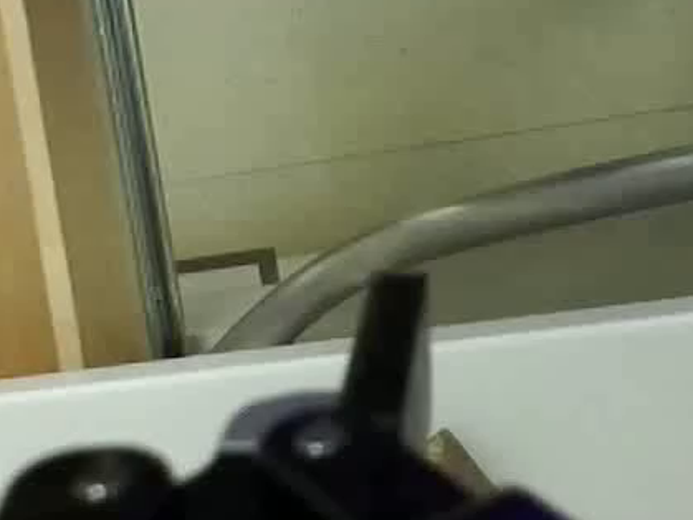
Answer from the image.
Report the depth value at pixel (48, 368). (in millimetres) A rough figure will do. Leave out the unit. 694
Depth ordering question: the drawer at pixel (27, 83) in front of pixel (533, 187) relative to the camera? (Y/N) N
Please tell me whether pixel (83, 500) or pixel (273, 305) is farther from the camera. pixel (273, 305)
